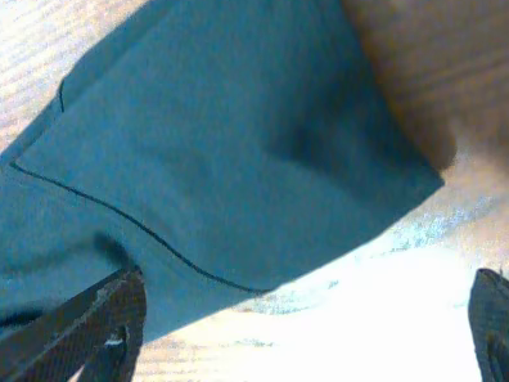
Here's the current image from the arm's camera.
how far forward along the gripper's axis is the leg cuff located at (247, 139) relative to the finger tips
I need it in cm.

7.9

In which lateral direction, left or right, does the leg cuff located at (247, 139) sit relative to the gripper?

left

